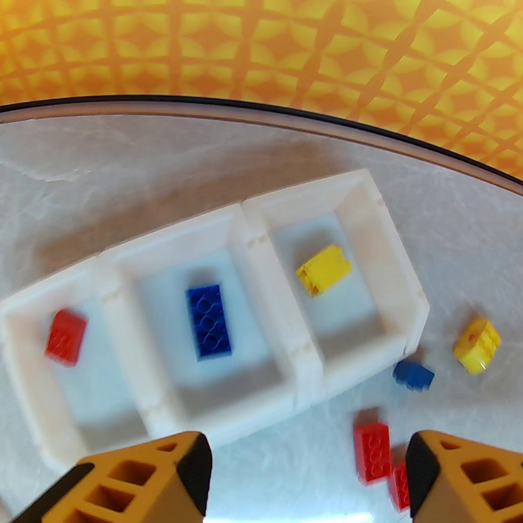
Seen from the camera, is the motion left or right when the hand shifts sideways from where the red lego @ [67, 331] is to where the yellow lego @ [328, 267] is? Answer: right
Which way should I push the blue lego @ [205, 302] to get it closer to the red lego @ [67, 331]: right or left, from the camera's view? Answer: left
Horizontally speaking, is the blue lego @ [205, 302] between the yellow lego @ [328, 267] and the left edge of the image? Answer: yes
